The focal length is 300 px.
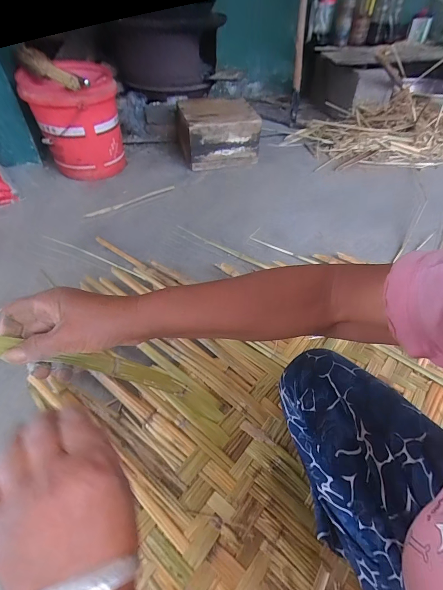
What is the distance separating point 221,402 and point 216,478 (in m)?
0.12

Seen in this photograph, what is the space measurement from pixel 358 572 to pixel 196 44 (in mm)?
1609

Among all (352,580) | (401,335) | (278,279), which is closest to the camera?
(401,335)

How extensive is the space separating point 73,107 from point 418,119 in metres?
1.35

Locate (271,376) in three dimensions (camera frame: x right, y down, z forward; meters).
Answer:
(0.093, 0.152, 0.547)

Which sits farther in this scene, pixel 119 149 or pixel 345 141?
pixel 345 141

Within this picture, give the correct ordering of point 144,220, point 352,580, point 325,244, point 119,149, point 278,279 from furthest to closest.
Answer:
point 119,149
point 144,220
point 325,244
point 352,580
point 278,279

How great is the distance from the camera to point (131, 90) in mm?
1347

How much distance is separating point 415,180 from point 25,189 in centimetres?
138.6

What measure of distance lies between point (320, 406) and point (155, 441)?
0.865ft

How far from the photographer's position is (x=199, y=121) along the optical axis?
1.06m

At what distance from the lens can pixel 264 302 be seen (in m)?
0.30

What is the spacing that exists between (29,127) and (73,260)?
1.951 feet

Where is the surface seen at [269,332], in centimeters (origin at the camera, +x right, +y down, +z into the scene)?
(5.2, 4.1, 31.9)

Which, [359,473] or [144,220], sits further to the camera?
[144,220]

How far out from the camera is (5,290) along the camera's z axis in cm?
77.7

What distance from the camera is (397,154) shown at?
4.296 feet

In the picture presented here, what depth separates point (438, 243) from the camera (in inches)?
35.44

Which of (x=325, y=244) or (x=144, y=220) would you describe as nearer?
(x=325, y=244)

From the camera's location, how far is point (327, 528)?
37.6 cm

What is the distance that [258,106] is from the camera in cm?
172.9

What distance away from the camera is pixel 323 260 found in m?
0.80

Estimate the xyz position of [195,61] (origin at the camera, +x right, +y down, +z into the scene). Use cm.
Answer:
(-10.4, -98.7, 136.7)
